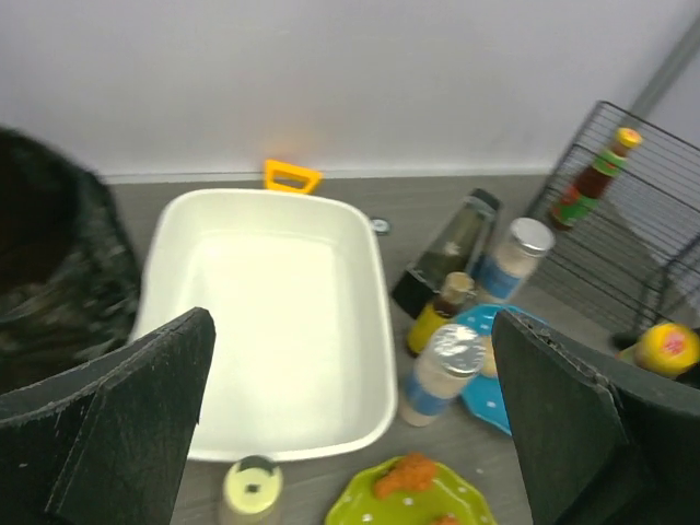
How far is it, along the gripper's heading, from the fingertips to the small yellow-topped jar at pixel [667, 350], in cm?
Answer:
7.3
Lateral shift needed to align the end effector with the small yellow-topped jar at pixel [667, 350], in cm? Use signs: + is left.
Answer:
-20.1
